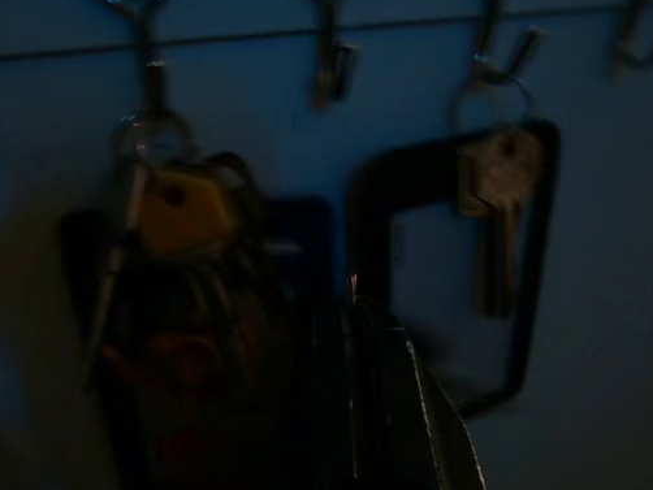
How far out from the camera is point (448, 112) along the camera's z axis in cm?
12.1

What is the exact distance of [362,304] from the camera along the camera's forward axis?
0.098 meters

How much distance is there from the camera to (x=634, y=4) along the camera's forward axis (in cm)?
12.7

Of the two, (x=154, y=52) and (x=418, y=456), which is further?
(x=154, y=52)

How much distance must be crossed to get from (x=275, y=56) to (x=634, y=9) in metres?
0.090

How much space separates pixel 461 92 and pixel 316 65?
0.036 metres

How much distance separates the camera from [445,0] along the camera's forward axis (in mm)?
110

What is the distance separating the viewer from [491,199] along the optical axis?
0.434 ft

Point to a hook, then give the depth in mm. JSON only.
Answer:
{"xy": [141, 38], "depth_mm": 96}

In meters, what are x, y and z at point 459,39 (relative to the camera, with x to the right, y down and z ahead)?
(0.029, -0.045, 0.115)

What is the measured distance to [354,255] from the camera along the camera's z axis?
124 mm

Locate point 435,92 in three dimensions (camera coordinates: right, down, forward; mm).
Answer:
(24, -34, 118)

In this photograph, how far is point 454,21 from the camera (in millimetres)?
113

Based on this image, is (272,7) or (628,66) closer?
(272,7)

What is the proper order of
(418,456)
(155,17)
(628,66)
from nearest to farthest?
(418,456)
(155,17)
(628,66)

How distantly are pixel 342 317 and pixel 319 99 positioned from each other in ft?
0.154

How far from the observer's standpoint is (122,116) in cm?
9.8
